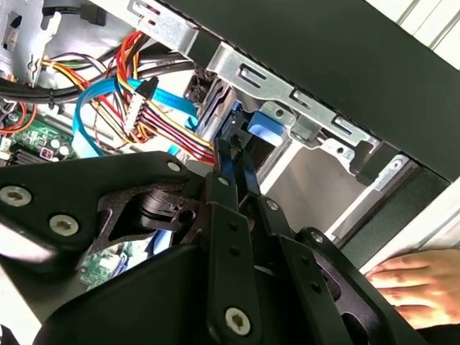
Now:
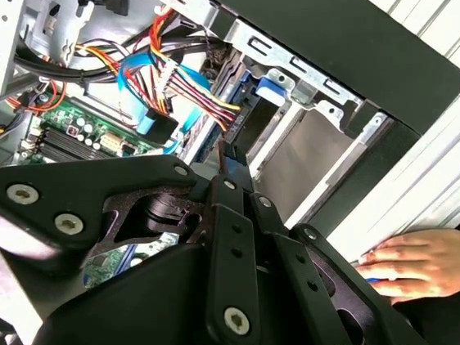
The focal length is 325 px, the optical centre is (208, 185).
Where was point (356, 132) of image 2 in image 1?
[370, 177]
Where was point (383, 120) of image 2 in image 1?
[404, 164]
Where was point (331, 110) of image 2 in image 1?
[340, 150]
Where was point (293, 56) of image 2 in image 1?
[294, 89]
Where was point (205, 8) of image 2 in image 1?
[180, 30]
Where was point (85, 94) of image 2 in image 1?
[60, 112]
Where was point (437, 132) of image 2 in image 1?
hidden
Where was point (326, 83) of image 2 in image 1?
[334, 121]
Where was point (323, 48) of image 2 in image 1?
[332, 80]
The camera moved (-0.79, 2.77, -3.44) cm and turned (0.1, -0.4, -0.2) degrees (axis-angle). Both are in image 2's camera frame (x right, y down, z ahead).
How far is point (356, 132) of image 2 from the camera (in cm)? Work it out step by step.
Match in image 1: (370, 177)
Lens distortion: small
Corrected for the turn = (370, 177) rotated by (-0.1, 0.4, 0.2) degrees = (373, 178)
Shift in y = 178 - 132 = 46 px
Pixels from centre = 178 - 185 = -7 px
Depth = (focal length × move down - pixels from centre × move ahead) / shift = (325 × 2.77 - (-7) × (-3.44)) / 46 = (900.25 - 24.08) / 46 = 876.17 / 46 = 19.0 cm
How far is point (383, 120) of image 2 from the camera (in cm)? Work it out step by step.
Match in image 1: (404, 164)
Lens distortion: small
Corrected for the turn = (404, 164) rotated by (-0.1, 0.4, 0.2) degrees = (407, 165)
Shift in y = 165 - 120 = 45 px
Pixels from centre = 165 - 185 = -20 px
Depth = (focal length × move down - pixels from centre × move ahead) / shift = (325 × 2.77 - (-20) × (-3.44)) / 45 = (900.25 - 68.8) / 45 = 831.45 / 45 = 18.5 cm
